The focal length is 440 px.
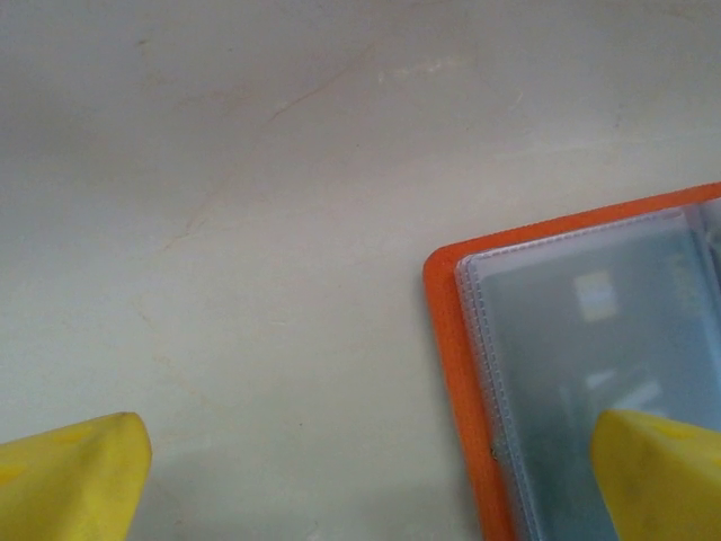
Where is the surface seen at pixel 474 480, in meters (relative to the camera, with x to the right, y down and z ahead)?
(0.029, 0.054, 0.112)

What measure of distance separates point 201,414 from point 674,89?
154 mm

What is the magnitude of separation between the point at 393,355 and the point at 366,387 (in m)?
0.011

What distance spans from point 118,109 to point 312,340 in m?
0.085

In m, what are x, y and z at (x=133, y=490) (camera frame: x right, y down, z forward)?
(-0.047, 0.045, 0.090)

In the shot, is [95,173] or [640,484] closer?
[640,484]

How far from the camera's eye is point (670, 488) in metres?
0.071

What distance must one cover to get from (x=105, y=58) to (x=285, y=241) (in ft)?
0.246

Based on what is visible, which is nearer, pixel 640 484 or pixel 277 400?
pixel 640 484

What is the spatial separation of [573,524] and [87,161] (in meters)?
0.161

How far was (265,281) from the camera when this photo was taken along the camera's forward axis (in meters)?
0.119

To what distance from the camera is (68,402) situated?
0.391ft

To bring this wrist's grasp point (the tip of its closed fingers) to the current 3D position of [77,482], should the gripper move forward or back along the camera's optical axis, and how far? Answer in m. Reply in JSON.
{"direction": "back", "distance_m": 0.020}

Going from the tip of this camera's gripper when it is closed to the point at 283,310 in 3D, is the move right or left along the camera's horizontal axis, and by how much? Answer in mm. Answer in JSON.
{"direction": "left", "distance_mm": 22}

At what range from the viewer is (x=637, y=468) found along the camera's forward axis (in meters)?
0.079

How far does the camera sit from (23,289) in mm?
122

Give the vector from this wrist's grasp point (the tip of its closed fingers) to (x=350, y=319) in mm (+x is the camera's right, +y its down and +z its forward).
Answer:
(-4, -22, 24)

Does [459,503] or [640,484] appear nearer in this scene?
[640,484]

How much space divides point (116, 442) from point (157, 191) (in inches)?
2.66

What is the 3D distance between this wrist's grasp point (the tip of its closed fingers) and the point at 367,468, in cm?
2.7

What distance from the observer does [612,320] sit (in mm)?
113

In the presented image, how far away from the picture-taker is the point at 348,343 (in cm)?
11.7

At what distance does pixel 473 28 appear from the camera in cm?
12.1

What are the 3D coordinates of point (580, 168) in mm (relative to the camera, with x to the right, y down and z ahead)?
(59, -27, 118)

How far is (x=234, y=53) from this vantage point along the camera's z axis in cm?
12.4
